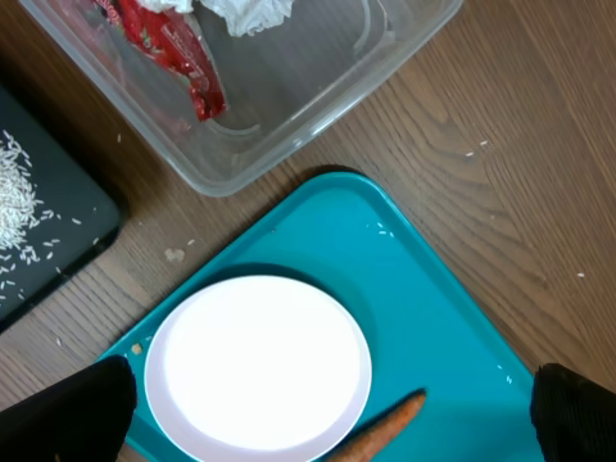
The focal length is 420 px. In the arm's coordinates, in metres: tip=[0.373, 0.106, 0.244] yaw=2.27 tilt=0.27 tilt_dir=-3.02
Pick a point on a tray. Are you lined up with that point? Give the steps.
Tray: pixel (335, 239)
Where the gripper would land: (287, 206)
Gap right in the picture ~ 0.040 m
Gap up in the picture ~ -0.031 m
Picture right, in the arm's axes = (cos(yaw), sin(yaw)) = (cos(2.27), sin(2.27)) = (-0.644, 0.765)
Picture up, in the arm's axes = (-sin(yaw), cos(yaw)) = (-0.765, -0.644)
Move = gap right * picture right + gap up * picture up = 0.040 * (-0.644, 0.765) + (-0.031) * (-0.765, -0.644) = (-0.002, 0.051) m
New position = tip + move = (0.373, 0.106) + (-0.002, 0.051) = (0.371, 0.157) m
Length of the move = sqrt((-0.002)**2 + 0.051**2) = 0.051 m
Lined up (within 0.02 m)? 0.051 >= 0.02, so no
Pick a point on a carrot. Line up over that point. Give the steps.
Carrot: pixel (375, 438)
Where the gripper would land: (287, 206)
Gap right in the picture ~ 0.075 m
Gap up in the picture ~ -0.214 m
Picture right, in the arm's axes = (cos(yaw), sin(yaw)) = (cos(2.27), sin(2.27)) = (-0.644, 0.765)
Picture up, in the arm's axes = (-sin(yaw), cos(yaw)) = (-0.765, -0.644)
Move = gap right * picture right + gap up * picture up = 0.075 * (-0.644, 0.765) + (-0.214) * (-0.765, -0.644) = (0.115, 0.195) m
New position = tip + move = (0.373, 0.106) + (0.115, 0.195) = (0.488, 0.301) m
Length of the move = sqrt(0.115**2 + 0.195**2) = 0.226 m
Lined up before moving (within 0.02 m)? 0.226 >= 0.02, so no
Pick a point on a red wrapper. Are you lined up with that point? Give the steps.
Red wrapper: pixel (163, 32)
Where the gripper would land: (287, 206)
Gap right in the picture ~ -0.078 m
Gap up in the picture ~ 0.117 m
Picture right, in the arm's axes = (cos(yaw), sin(yaw)) = (cos(2.27), sin(2.27)) = (-0.644, 0.765)
Picture up, in the arm's axes = (-sin(yaw), cos(yaw)) = (-0.765, -0.644)
Move = gap right * picture right + gap up * picture up = -0.078 * (-0.644, 0.765) + 0.117 * (-0.765, -0.644) = (-0.039, -0.135) m
New position = tip + move = (0.373, 0.106) + (-0.039, -0.135) = (0.334, -0.029) m
Length of the move = sqrt((-0.039)**2 + (-0.135)**2) = 0.141 m
Lined up (within 0.02 m)? 0.141 >= 0.02, so no
